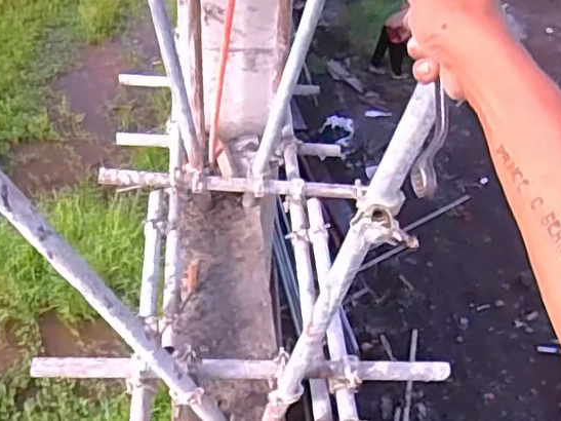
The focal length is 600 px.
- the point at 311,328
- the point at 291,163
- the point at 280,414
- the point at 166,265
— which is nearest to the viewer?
the point at 311,328

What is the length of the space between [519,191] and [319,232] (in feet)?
4.58

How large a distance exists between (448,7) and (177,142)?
163.2 cm

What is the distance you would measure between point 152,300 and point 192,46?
2.631ft

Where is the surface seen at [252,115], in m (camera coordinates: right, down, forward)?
(-0.098, -0.334, 2.121)

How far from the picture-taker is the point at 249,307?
1.72 metres

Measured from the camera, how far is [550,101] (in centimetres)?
38.3

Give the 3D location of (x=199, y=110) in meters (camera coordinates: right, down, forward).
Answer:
(-0.267, -0.329, 1.971)

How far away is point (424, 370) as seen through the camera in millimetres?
1460

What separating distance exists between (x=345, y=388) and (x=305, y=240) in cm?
49.6

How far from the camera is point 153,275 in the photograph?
1589 mm

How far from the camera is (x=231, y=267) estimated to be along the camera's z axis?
1815 millimetres

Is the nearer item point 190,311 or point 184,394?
point 184,394

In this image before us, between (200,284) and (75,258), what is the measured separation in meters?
0.70

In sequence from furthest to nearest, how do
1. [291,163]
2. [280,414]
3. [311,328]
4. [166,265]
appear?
1. [291,163]
2. [166,265]
3. [280,414]
4. [311,328]

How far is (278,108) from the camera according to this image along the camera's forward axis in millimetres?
1774

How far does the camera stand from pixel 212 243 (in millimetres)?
1883

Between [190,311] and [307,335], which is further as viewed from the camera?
[190,311]

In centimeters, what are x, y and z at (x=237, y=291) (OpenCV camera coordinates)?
(-12.6, 23.5, 175.5)

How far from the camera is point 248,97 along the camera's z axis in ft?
6.85

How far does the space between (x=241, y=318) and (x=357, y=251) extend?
0.68 metres

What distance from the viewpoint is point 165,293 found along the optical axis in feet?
5.25

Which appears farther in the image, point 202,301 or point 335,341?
point 202,301
